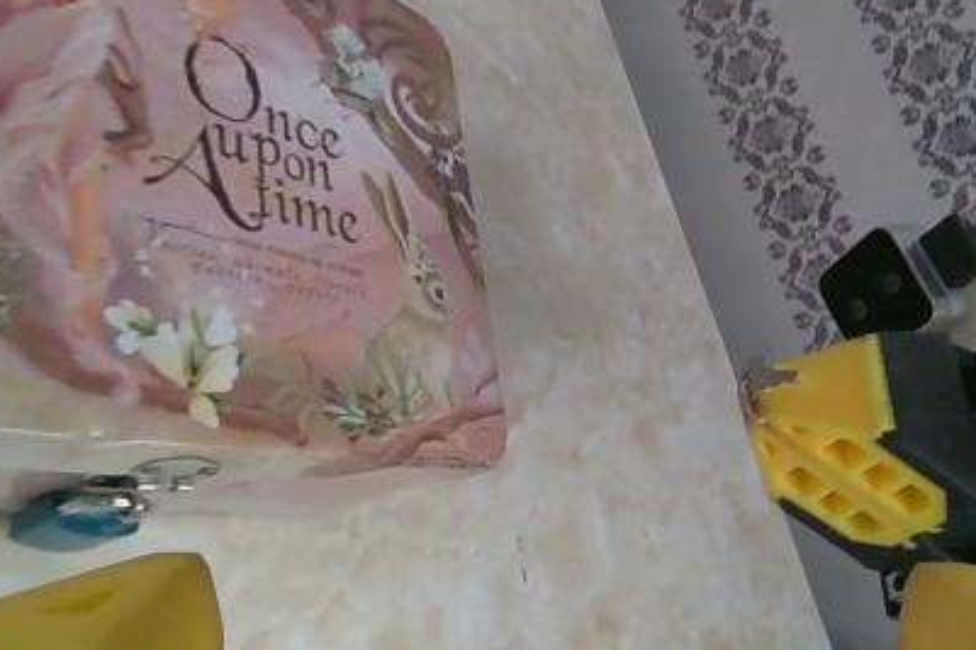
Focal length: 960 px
How long is a straight line from the fingertips to the padlock located at (76, 514) (centimetres)?
Approximately 19.0 cm.
Tell me the gap between the fingertips and the key located at (755, 380). Report lengths in centimetres.
Approximately 19.6 cm.
The tin located at (108, 154) — how far ahead of the fingertips along the approach axis (centimetres)?
Approximately 15.1 cm.
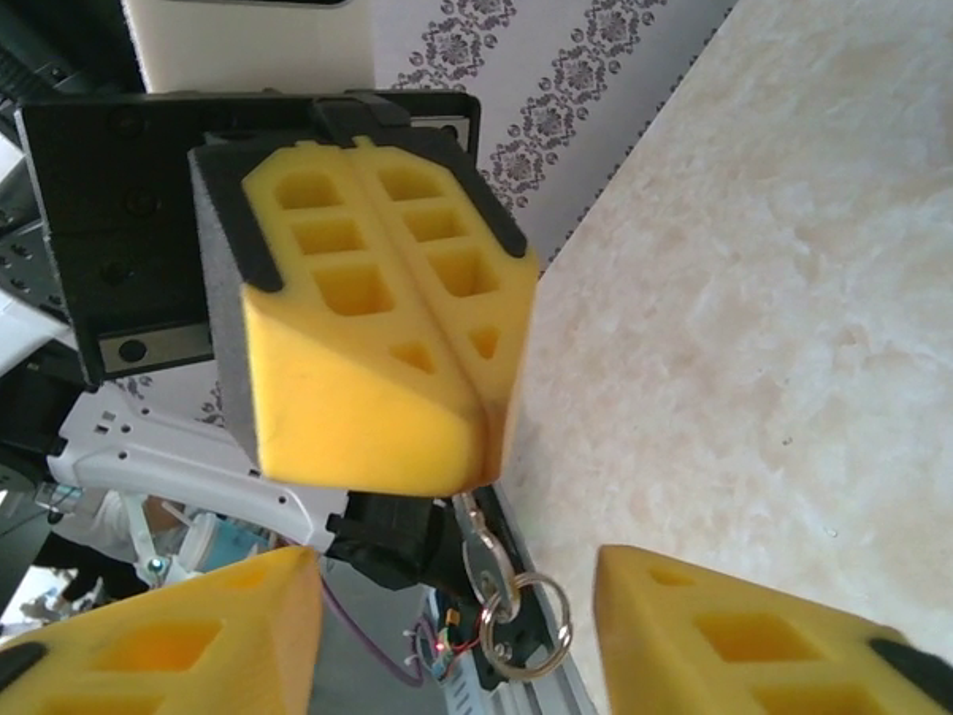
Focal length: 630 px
How long is a straight line from the fingertips to the small silver key located at (486, 549) (centimetres)?
Approximately 29.6 cm.
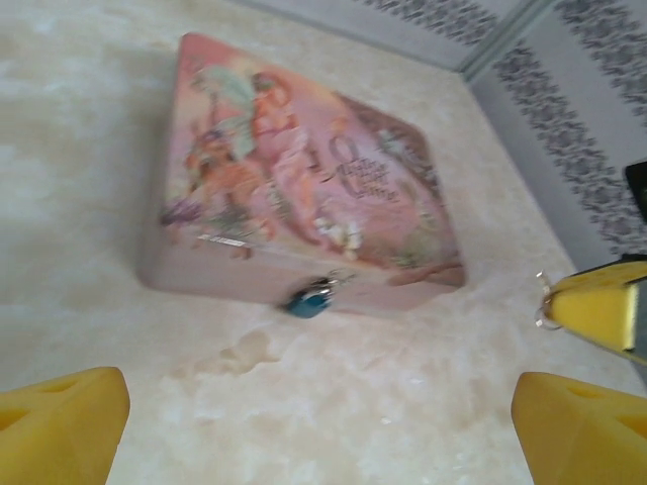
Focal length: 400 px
How long is a straight line from the fingertips to the padlock located at (310, 299) (centimetres)?
Approximately 19.8 cm.
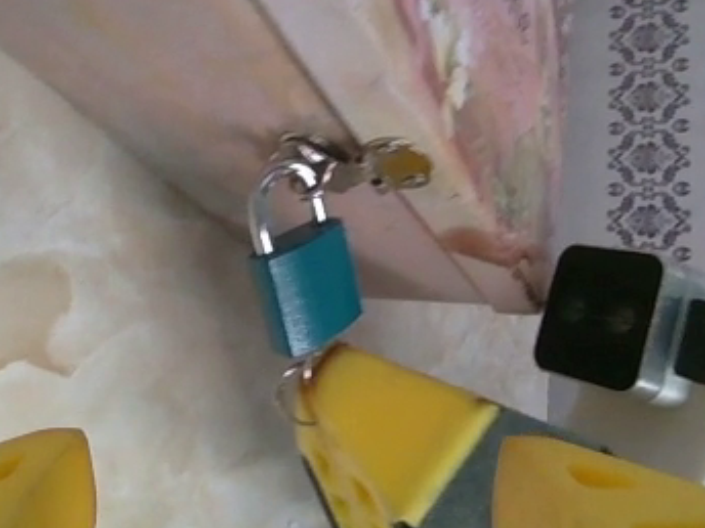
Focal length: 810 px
How long is a straight line from the fingertips to the thin silver U-shaped shackle located at (259, 205) (centimetres)?
Approximately 9.2 cm.
